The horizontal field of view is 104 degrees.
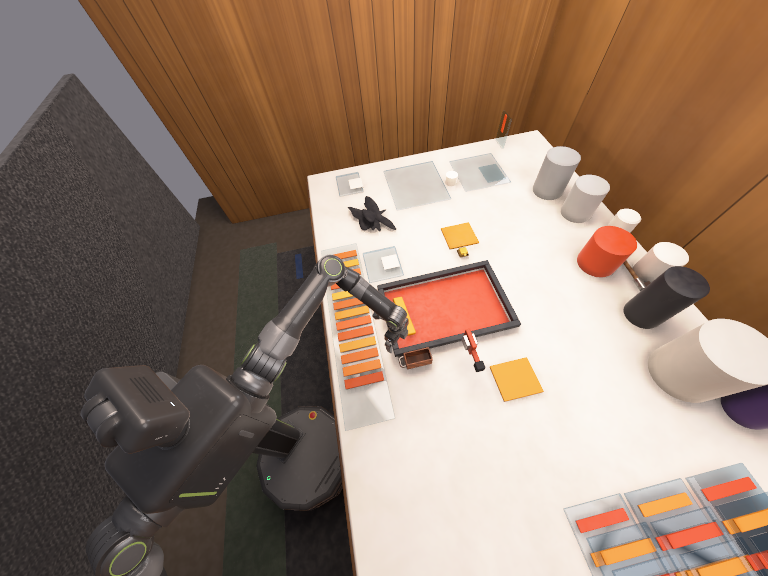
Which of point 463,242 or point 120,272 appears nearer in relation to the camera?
point 463,242

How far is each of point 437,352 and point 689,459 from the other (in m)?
1.012

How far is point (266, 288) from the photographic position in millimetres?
2645

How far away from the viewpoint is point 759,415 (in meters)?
1.119

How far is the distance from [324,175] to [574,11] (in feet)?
6.723

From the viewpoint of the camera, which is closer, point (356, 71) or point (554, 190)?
point (554, 190)

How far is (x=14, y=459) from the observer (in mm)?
1225

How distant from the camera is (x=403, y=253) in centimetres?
178.7

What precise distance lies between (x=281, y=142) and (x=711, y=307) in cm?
307.2

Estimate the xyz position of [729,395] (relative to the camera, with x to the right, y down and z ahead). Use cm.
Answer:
(138.7, 43.1, 122.2)

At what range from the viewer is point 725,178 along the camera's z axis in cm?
146.6

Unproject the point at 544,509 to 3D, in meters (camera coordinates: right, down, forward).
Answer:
(0.584, 0.805, 1.107)

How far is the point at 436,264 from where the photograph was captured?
172.7cm

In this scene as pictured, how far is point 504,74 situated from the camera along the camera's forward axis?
8.102ft

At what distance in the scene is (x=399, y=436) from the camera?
1.269 metres

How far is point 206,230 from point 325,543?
2.859m

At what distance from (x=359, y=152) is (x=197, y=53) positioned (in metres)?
1.295

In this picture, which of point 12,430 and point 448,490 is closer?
point 448,490

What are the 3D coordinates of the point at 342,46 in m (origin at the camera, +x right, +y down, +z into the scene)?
(-0.284, -1.655, 2.087)

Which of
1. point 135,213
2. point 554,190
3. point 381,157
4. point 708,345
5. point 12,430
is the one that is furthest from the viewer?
point 381,157

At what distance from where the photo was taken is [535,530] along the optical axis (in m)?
1.078

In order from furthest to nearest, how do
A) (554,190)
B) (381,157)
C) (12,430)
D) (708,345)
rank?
(381,157) > (554,190) > (12,430) > (708,345)

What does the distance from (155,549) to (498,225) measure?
194.9 centimetres
